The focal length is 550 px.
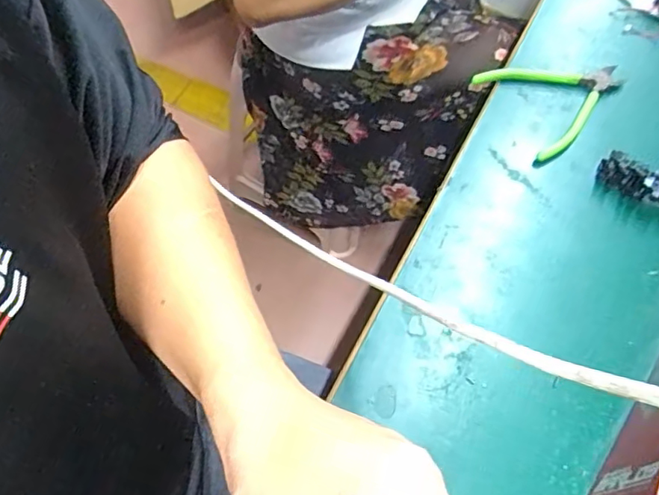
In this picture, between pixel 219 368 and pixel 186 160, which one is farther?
pixel 186 160

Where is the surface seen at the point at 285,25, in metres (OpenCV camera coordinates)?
(-0.064, -0.322, 0.795)

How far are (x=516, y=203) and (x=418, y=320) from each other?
0.466ft

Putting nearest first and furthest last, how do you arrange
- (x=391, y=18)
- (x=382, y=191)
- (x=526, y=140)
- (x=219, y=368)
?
(x=219, y=368) → (x=526, y=140) → (x=391, y=18) → (x=382, y=191)

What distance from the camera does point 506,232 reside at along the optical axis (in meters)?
0.451

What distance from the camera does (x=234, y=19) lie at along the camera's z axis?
1.450 meters

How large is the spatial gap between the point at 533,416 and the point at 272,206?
851mm

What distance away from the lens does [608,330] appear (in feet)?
1.323

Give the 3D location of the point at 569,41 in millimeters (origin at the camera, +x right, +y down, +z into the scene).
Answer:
(254, -218, 577)

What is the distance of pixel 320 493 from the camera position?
0.698 ft

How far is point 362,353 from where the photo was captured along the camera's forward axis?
389 millimetres

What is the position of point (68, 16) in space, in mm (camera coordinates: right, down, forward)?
(-112, -99, 234)

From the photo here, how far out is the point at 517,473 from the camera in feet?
1.170

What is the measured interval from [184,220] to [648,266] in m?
0.361

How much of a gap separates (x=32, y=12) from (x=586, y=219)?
421mm

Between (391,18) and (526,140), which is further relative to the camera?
(391,18)

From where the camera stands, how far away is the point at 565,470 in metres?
0.356

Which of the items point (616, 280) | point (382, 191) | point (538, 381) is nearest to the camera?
point (538, 381)

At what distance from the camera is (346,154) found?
97.3 cm

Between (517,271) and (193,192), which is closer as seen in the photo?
(193,192)

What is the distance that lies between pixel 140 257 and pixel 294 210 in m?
0.835

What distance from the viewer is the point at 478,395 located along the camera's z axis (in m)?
0.387

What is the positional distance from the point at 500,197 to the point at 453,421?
197 mm
